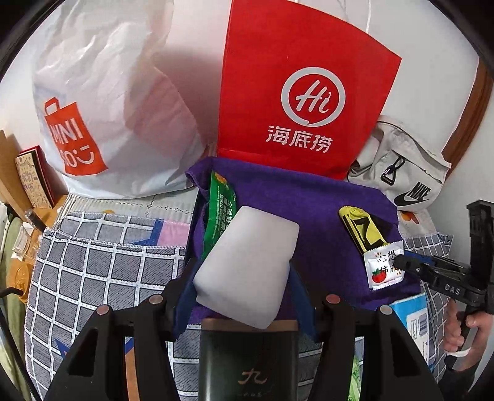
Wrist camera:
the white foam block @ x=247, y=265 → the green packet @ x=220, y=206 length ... 0.124 m.
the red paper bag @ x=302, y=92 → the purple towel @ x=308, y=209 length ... 0.171 m.
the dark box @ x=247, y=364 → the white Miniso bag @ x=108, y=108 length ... 0.231 m.
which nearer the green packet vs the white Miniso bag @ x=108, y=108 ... The white Miniso bag.
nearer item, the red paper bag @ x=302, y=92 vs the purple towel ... The red paper bag.
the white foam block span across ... 0.050 m.
